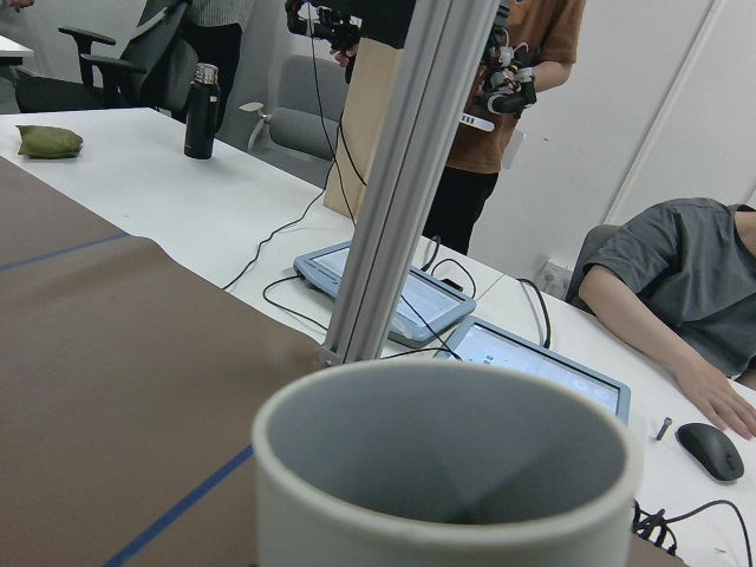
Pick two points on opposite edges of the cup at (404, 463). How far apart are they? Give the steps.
Physical span ≈ 8.6 cm
Edges: (258, 463), (639, 463)
Span in the image = 639 − 258 = 381 px
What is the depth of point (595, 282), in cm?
122.7
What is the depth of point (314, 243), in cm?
115.3
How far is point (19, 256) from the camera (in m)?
0.682
